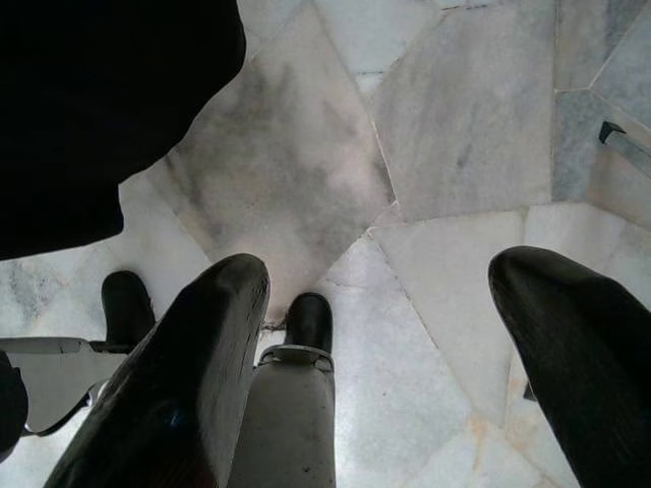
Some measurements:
Prompt: Depth order question: does point column 622, row 266 come after point column 66, row 363 going away from the camera?
A) No
B) Yes
Response: B

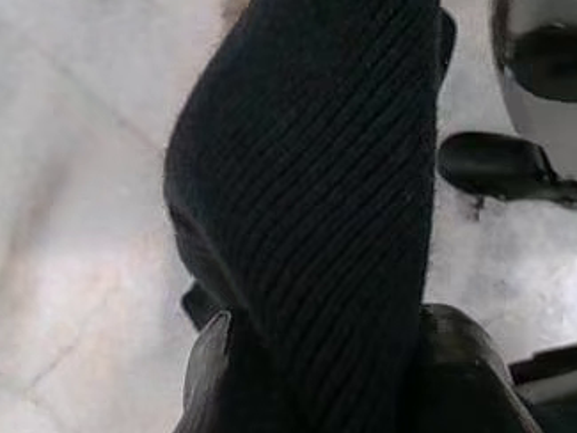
Prompt: Depth order question: does point column 467, row 391 come after point column 563, row 118 going away from the camera?
A) No
B) Yes
Response: A

